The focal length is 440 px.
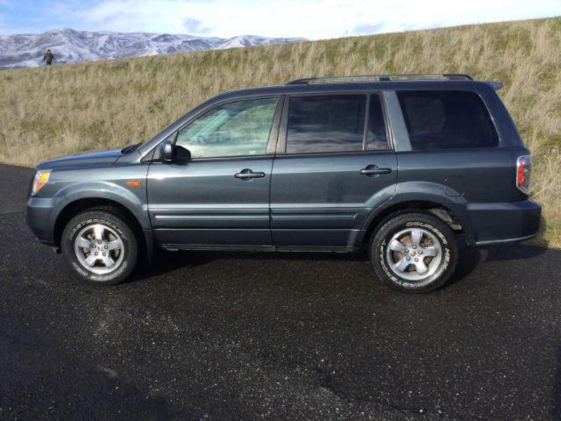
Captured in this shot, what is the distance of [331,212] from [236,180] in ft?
2.89

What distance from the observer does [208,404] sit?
2.44 meters

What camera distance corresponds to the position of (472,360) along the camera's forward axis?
9.37 ft

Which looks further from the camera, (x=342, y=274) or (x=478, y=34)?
(x=478, y=34)

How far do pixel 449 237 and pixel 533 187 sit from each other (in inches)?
162

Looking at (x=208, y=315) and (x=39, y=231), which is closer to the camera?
(x=208, y=315)

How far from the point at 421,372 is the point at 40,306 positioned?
9.96ft

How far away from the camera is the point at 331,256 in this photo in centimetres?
483

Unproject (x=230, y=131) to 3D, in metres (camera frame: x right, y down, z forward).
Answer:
(-0.45, -0.72, 4.02)

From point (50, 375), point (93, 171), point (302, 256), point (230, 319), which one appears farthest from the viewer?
point (302, 256)

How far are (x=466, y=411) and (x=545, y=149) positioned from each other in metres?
7.82

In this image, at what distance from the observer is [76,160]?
4266 mm

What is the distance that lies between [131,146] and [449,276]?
11.0 ft

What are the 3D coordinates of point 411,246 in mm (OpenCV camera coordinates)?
(1150, 315, 3857)

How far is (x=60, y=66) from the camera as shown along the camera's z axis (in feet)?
91.4

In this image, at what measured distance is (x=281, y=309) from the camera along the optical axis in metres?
3.60

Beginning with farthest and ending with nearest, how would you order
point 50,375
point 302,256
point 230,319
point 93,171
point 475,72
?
point 475,72 > point 302,256 > point 93,171 > point 230,319 > point 50,375

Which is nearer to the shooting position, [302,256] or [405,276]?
[405,276]

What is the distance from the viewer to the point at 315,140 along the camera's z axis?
3.90 metres

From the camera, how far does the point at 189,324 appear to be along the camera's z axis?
11.0ft

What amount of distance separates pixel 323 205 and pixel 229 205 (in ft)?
2.74

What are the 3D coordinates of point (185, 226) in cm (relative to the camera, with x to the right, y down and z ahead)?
(-87, 14, 405)

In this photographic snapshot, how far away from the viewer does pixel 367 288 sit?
3.99 meters
